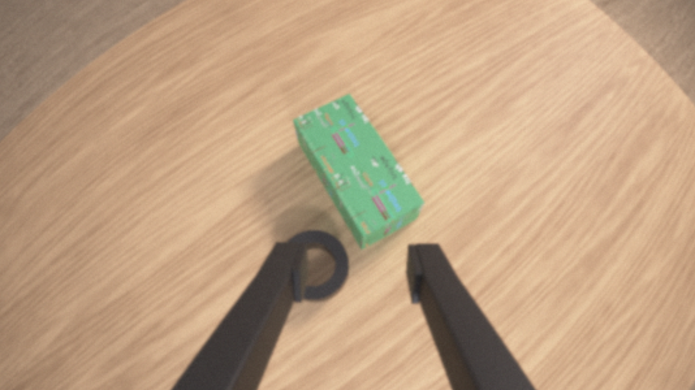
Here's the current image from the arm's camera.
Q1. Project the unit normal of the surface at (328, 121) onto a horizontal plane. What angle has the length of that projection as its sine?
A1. around 0°

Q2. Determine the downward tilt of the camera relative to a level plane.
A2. around 68°

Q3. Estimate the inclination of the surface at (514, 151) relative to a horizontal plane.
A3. around 0°

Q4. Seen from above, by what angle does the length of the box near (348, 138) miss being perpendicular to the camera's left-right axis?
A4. around 28°

